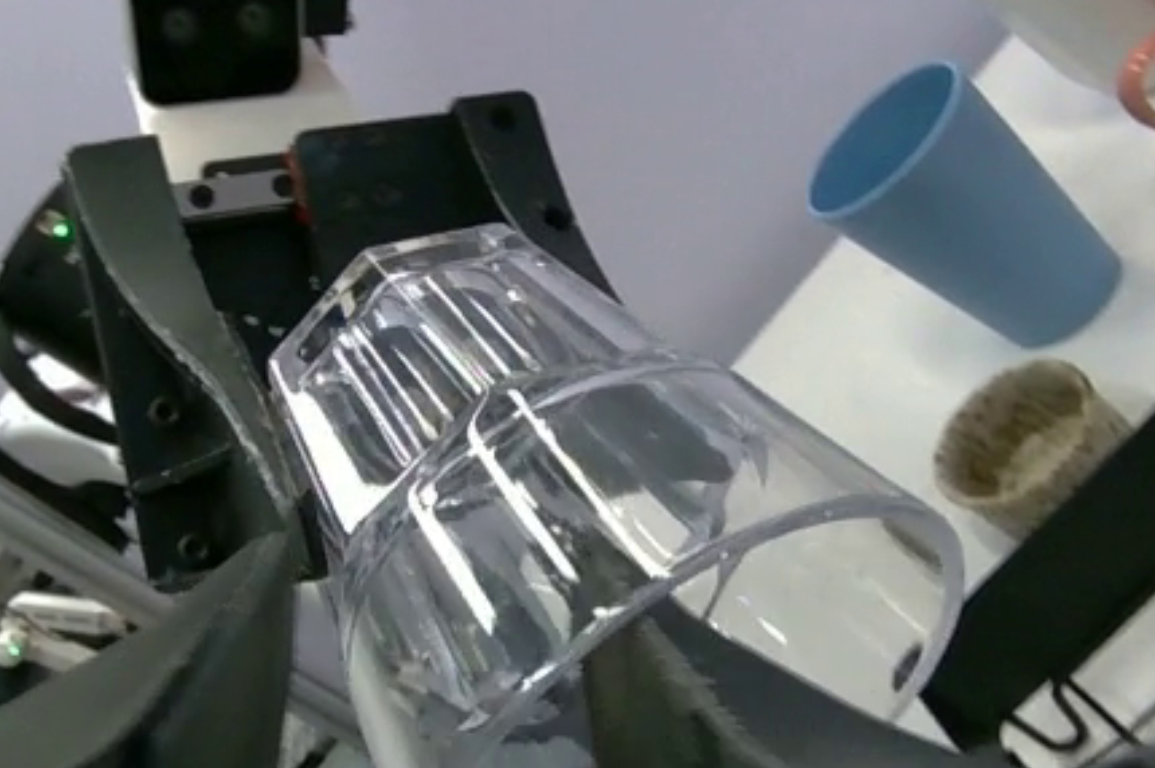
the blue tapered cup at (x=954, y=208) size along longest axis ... 14 cm
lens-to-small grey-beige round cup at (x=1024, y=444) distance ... 46 cm
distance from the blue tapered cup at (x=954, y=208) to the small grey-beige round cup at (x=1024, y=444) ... 11 cm
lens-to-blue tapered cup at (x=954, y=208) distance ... 45 cm
